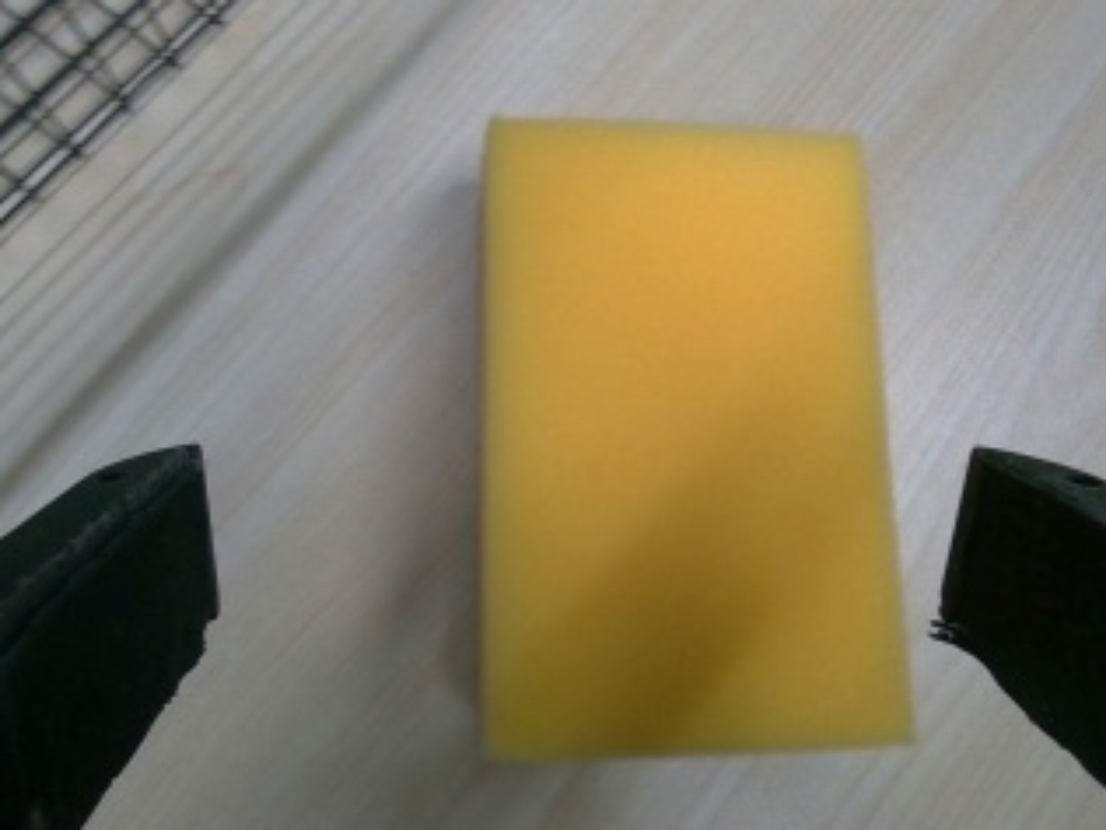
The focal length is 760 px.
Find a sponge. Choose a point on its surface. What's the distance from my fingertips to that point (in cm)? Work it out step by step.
Where the fingertips would meet: at (576, 471), depth ≈ 11.4 cm
Sponge: at (680, 429), depth ≈ 12.7 cm
Ahead = object depth - fingertip depth = 12.7 - 11.4 = 1.3 cm
Right of the fingertips ≈ 1.9 cm
Down from the fingertips ≈ -0.6 cm
Total distance = sqrt(ahead^2 + right^2 + down^2) = sqrt(1.3^2 + 1.9^2 + (-0.6)^2) = 2.4 cm
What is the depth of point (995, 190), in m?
0.174
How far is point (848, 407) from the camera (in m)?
0.130
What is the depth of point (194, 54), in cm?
16.1
